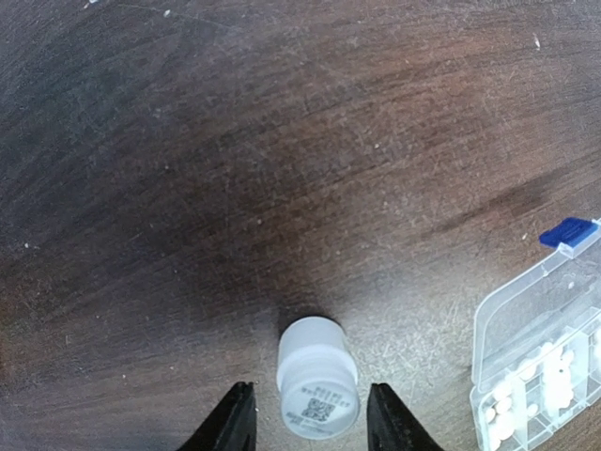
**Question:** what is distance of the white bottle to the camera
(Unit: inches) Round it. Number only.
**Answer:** 4

